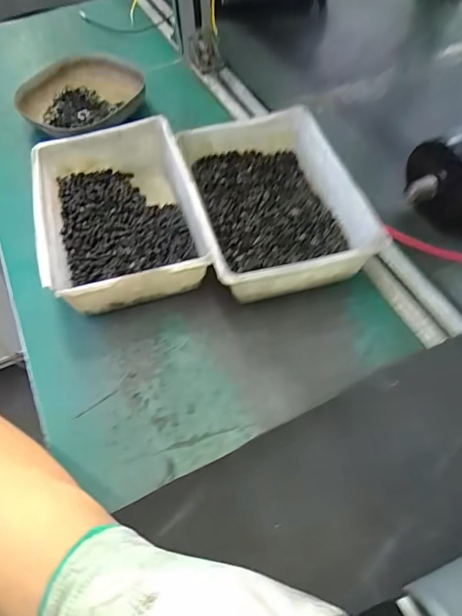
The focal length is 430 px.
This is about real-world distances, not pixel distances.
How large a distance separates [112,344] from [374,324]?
22.0cm

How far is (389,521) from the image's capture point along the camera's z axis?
281 mm

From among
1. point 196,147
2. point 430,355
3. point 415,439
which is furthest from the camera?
point 196,147

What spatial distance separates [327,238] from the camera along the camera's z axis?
15.33 inches

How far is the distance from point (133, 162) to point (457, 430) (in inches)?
15.47

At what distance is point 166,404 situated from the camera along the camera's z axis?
333 millimetres

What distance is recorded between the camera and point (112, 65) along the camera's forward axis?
0.560 m

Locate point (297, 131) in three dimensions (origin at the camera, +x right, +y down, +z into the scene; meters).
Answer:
(0.069, -0.183, 0.446)

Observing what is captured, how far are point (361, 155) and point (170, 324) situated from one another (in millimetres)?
305

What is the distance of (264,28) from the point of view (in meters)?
0.691

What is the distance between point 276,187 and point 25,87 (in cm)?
36.6

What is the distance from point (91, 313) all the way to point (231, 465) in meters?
0.178

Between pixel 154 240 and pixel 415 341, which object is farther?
pixel 154 240

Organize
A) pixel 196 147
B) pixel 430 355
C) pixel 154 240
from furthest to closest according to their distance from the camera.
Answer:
pixel 196 147, pixel 154 240, pixel 430 355

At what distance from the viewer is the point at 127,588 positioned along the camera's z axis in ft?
0.542

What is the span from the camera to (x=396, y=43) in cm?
57.7

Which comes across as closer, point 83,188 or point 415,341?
point 415,341

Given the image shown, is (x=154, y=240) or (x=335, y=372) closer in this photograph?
(x=335, y=372)

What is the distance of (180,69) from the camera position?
0.592 m

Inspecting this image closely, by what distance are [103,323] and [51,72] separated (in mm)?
383

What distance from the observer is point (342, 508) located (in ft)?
0.945

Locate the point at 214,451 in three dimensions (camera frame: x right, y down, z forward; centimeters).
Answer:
(-1.2, 10.4, 31.1)

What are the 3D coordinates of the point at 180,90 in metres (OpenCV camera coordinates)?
(-0.071, -0.309, 0.608)
